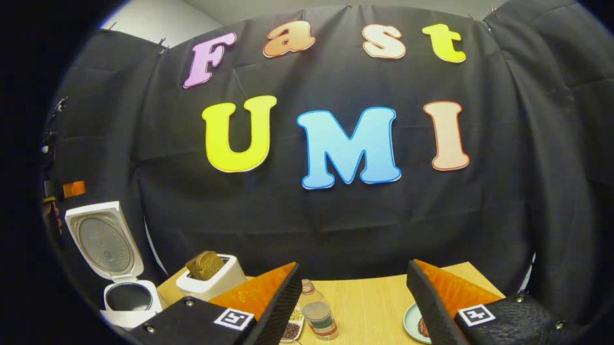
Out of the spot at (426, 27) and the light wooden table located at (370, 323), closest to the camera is the light wooden table located at (370, 323).
